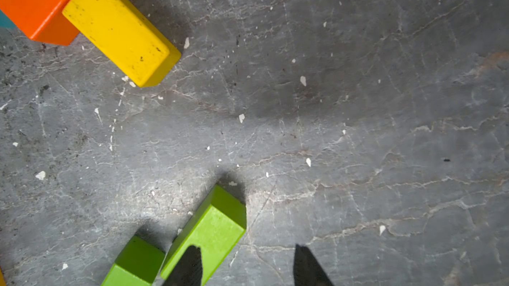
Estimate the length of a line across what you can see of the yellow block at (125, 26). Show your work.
Actual size ≈ 3.0 cm
Opposite edges: (102, 51), (139, 12)
Size in the image = √((139 - 102)² + (51 - 12)²) = 54 px
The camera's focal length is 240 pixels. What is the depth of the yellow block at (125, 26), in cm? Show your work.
Depth = focal length · actual size / size in the image = 240 · 3.0 / 54 = 13.3 cm
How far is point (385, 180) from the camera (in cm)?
18.5
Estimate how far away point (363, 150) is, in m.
0.181
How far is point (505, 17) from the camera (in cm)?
16.8
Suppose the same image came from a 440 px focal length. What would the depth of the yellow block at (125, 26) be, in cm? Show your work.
Depth = focal length · actual size / size in the image = 440 · 3.0 / 54 = 24.4 cm
